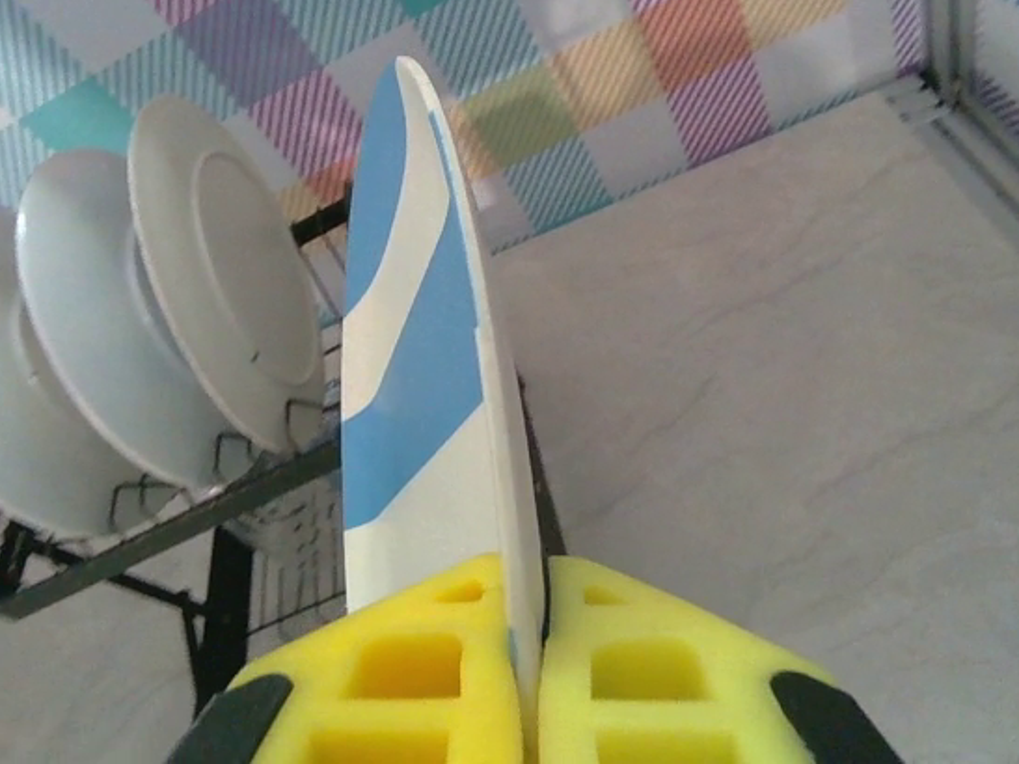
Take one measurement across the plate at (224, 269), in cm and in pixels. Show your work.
Actual span ≈ 18.3 cm
Edge pixels: (151, 103), (303, 445)
Apparent span = √((303 - 151)² + (445 - 103)²) = 374 px
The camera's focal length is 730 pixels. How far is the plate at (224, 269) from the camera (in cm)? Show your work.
Distance from the camera = focal length × actual span / apparent span = 730 × 18.3 / 374 = 35.7 cm
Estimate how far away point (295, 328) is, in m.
0.418
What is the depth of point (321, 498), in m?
0.644
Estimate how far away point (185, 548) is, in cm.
71.2
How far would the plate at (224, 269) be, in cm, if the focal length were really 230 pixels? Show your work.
Distance from the camera = focal length × actual span / apparent span = 230 × 18.3 / 374 = 11.3 cm
